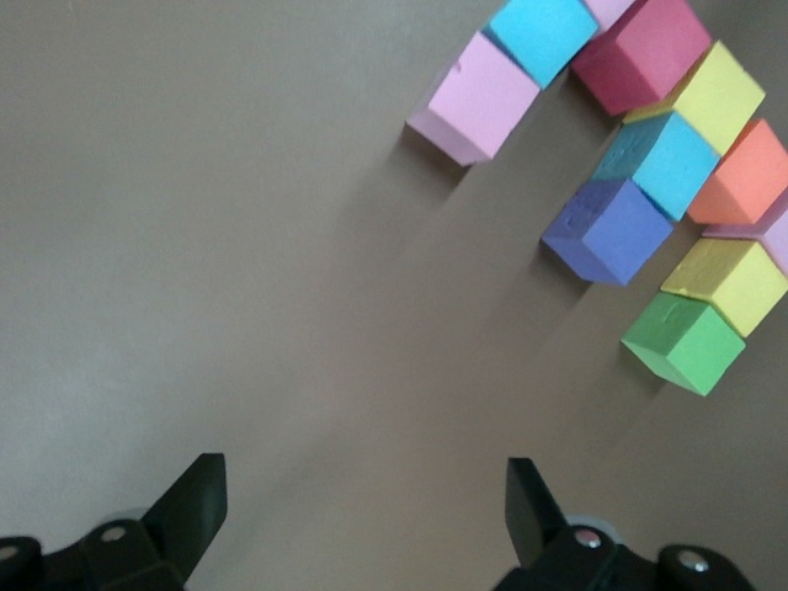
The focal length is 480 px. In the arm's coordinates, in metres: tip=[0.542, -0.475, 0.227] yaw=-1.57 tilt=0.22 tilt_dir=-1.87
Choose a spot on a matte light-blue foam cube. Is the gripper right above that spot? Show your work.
Matte light-blue foam cube: at (658, 153)
Going straight down, the gripper lands at: (323, 335)
Gap right in the image: about 0.256 m
Gap up in the image: about 0.139 m
Image right, in the arm's axes = (cos(yaw), sin(yaw)) = (cos(-1.57), sin(-1.57)) = (0.001, -1.000)
Image up, in the arm's axes = (-sin(yaw), cos(yaw)) = (1.000, 0.001)
Move = gap right * image right + gap up * image up = 0.256 * (0.001, -1.000) + 0.139 * (1.000, 0.001) = (0.139, -0.256) m
Goal = tip + move = (0.542, -0.475) + (0.139, -0.256) = (0.681, -0.731) m
Distance to move = sqrt(0.139^2 + (-0.256)^2) = 0.291 m
Lined up (within 0.02 m)? 0.291 >= 0.02, so no
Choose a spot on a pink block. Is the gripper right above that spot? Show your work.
Pink block: at (477, 101)
Going straight down, the gripper lands at: (323, 335)
Gap right in the image: about 0.107 m
Gap up in the image: about 0.170 m
Image right, in the arm's axes = (cos(yaw), sin(yaw)) = (cos(-1.57), sin(-1.57)) = (0.001, -1.000)
Image up, in the arm's axes = (-sin(yaw), cos(yaw)) = (1.000, 0.001)
Move = gap right * image right + gap up * image up = 0.107 * (0.001, -1.000) + 0.170 * (1.000, 0.001) = (0.170, -0.107) m
Goal = tip + move = (0.542, -0.475) + (0.170, -0.107) = (0.712, -0.582) m
Distance to move = sqrt(0.170^2 + (-0.107)^2) = 0.201 m
Lined up (within 0.02 m)? 0.201 >= 0.02, so no
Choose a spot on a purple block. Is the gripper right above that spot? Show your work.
Purple block: at (608, 230)
Going straight down, the gripper lands at: (323, 335)
Gap right in the image: about 0.218 m
Gap up in the image: about 0.080 m
Image right, in the arm's axes = (cos(yaw), sin(yaw)) = (cos(-1.57), sin(-1.57)) = (0.001, -1.000)
Image up, in the arm's axes = (-sin(yaw), cos(yaw)) = (1.000, 0.001)
Move = gap right * image right + gap up * image up = 0.218 * (0.001, -1.000) + 0.080 * (1.000, 0.001) = (0.080, -0.218) m
Goal = tip + move = (0.542, -0.475) + (0.080, -0.218) = (0.622, -0.693) m
Distance to move = sqrt(0.080^2 + (-0.218)^2) = 0.232 m
Lined up (within 0.02 m)? 0.232 >= 0.02, so no
